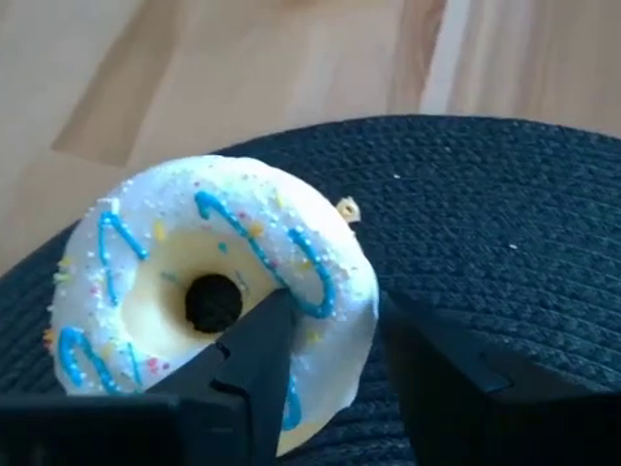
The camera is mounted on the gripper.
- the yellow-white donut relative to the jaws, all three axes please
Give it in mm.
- 31 millimetres left, then 26 millimetres up, then 4 millimetres back
